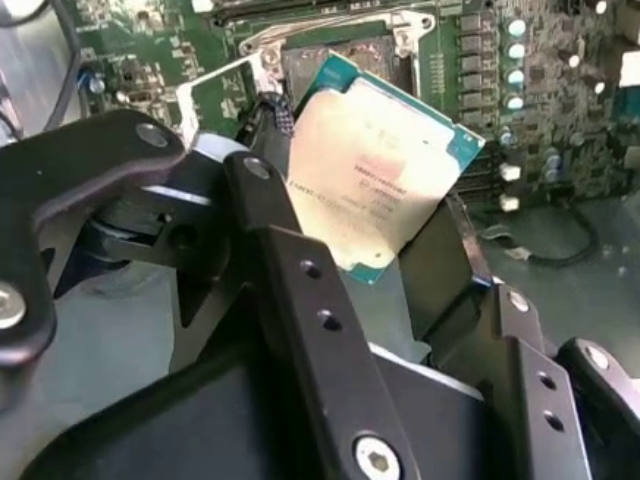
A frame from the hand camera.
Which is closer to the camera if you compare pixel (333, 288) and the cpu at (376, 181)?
Pixel (333, 288) is in front.
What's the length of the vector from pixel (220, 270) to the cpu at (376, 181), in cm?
Close to 5.4 cm.
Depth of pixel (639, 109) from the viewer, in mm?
About 313 mm from the camera.
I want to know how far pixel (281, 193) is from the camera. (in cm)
Approximately 11.2 cm.
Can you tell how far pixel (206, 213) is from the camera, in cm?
Approximately 10.8 cm.
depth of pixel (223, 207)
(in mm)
109 mm or so.
